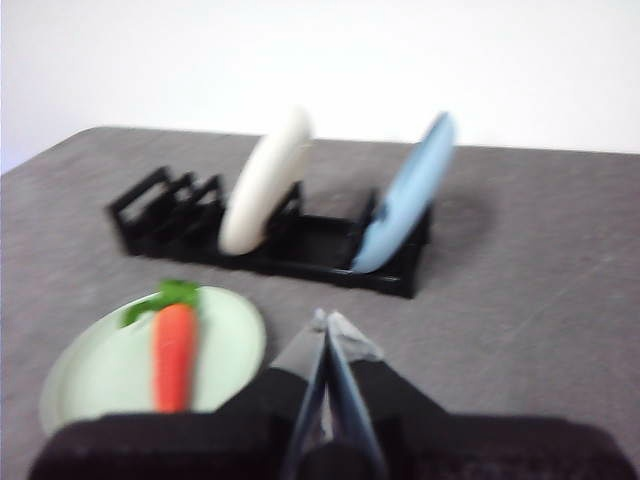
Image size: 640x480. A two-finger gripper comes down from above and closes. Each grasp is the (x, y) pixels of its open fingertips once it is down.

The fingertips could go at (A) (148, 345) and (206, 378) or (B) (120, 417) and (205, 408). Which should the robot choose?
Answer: A

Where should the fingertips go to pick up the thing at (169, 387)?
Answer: [[139, 338], [219, 336]]

